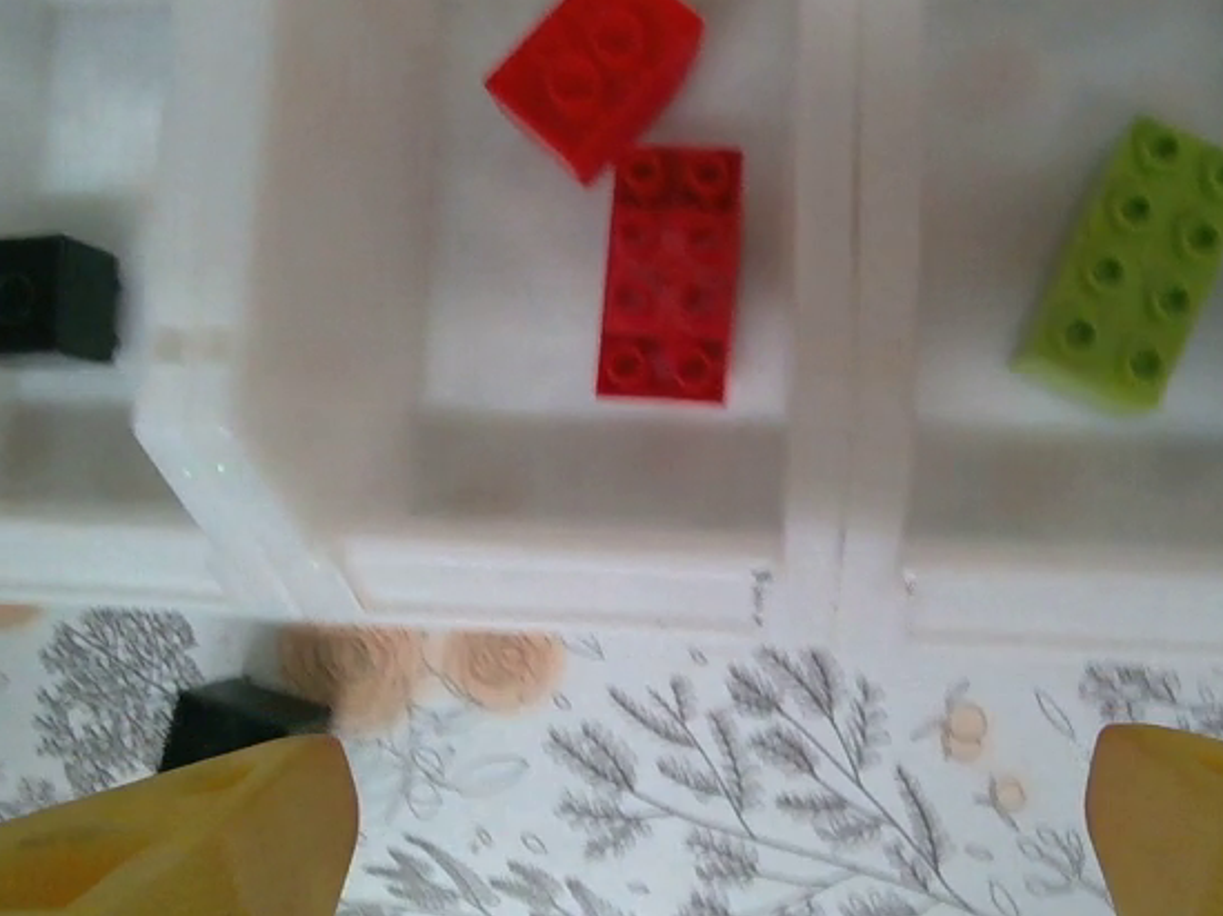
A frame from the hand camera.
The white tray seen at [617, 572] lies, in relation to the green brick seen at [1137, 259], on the left side of it in the image.
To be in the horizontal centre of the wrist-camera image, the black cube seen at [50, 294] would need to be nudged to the right.
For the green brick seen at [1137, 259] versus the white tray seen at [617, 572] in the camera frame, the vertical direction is up.
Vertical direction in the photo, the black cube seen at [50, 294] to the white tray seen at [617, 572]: down.
